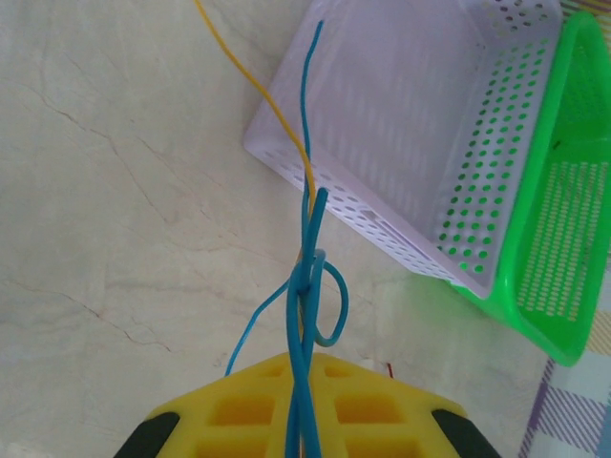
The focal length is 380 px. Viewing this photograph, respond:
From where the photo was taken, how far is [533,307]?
514 mm

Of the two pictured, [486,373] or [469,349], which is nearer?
[469,349]

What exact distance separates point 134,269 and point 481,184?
33.8 cm

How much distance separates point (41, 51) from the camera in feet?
0.636

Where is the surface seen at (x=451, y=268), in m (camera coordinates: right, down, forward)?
(0.119, 0.030, 0.296)

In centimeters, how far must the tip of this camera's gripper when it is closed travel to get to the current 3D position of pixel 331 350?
25.2

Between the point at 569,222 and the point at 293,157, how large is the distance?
49.3cm

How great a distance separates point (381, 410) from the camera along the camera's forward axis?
69 mm

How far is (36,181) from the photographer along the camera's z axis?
0.195 metres

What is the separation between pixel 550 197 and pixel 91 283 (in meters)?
0.618

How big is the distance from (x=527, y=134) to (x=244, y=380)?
40.7 cm

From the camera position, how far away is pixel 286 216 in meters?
0.296

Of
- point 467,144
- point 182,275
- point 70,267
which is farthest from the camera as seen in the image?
point 467,144

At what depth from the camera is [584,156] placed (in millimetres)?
559

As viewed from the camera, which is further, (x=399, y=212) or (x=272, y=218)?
(x=399, y=212)

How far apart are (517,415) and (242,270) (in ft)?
1.882

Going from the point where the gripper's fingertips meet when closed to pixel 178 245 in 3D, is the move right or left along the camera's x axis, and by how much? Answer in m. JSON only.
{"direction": "left", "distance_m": 0.080}

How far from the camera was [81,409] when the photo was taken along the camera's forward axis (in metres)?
0.213

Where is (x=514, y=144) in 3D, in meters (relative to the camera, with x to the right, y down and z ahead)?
(0.220, -0.088, 0.382)

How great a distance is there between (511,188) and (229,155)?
27.4cm

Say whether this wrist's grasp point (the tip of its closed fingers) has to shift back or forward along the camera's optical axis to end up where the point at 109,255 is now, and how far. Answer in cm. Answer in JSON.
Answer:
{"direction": "forward", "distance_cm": 12.6}

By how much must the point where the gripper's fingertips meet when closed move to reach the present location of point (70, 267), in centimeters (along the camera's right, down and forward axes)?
(-12.9, -1.4, 11.4)

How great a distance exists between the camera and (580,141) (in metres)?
0.561

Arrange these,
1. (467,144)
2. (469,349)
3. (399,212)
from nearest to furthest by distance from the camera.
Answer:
(399,212), (467,144), (469,349)

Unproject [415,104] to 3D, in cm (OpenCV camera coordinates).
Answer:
(11.9, -13.0, 38.5)

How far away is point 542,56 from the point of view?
1.330ft

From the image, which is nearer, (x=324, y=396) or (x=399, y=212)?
(x=324, y=396)
